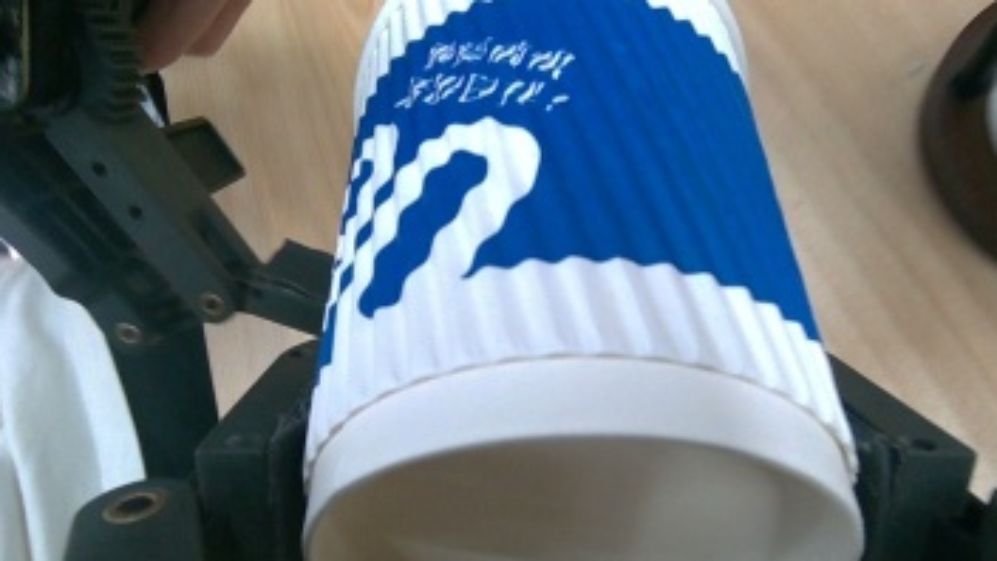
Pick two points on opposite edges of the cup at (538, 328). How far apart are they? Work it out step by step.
Physical size ≈ 5.5 cm
Edge pixels: (324, 328), (817, 328)
Size in pixels = 817 - 324 = 493 px
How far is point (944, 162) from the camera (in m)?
0.169
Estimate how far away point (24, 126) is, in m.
0.117
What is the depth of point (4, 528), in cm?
26.6
